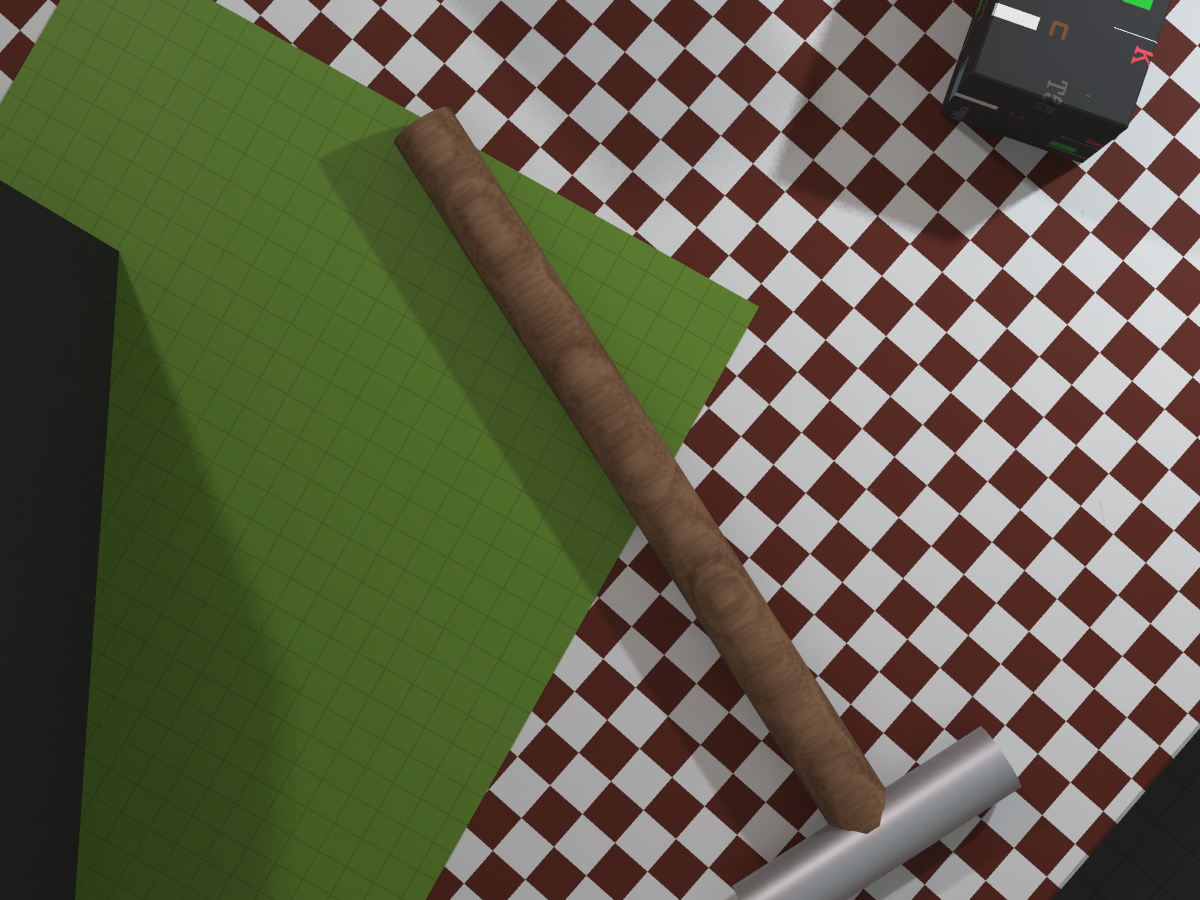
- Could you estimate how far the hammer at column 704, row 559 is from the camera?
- Measured from the camera, the hammer at column 704, row 559 is 75 cm away.
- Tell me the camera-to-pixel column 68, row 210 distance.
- Measured from the camera, pixel column 68, row 210 is 78 cm away.
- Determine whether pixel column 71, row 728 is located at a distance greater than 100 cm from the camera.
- no
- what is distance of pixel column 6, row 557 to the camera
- The distance from the camera to pixel column 6, row 557 is 65 cm.
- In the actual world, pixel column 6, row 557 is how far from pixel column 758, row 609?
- The straight-line distance between pixel column 6, row 557 and pixel column 758, row 609 is 27 cm.
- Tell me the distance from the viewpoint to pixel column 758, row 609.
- In this image, the depth of pixel column 758, row 609 is roughly 75 cm.
